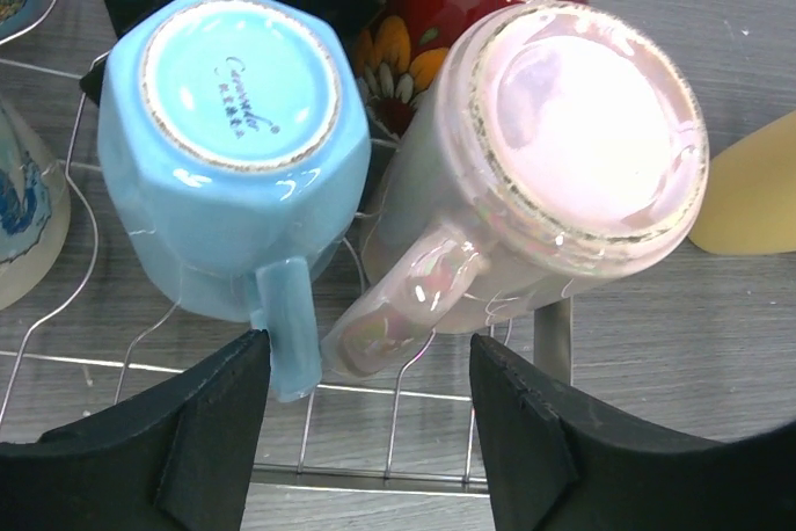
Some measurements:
1. Which side should I shove the light blue cup at (234, 128) from, left or right, so it slides out of the frame across the more distant side edge?
Left
2. Swinging the camera to the right, is the pink cup at (570, 139) lost from view later or earlier than the middle of the current shot?
Later
3. If a waterline drawn on the image rose steadily from its bottom edge, which of the light blue cup at (234, 128) or the red flowered cup at (408, 46) would it reach last?
The red flowered cup
4. In a camera coordinate system whose z axis points into the scene, would the pink cup at (570, 139) sit at a higher z than the red flowered cup at (408, 46)?
No
5. Pushing the pink cup at (570, 139) in a straight line until it touches the red flowered cup at (408, 46): which way does the pink cup at (570, 139) travel in the camera's view, right or left?
Left
6. Dragging the mouse pointer from the light blue cup at (234, 128) to the red flowered cup at (408, 46) in this image, which way would it move, right or left?
Right
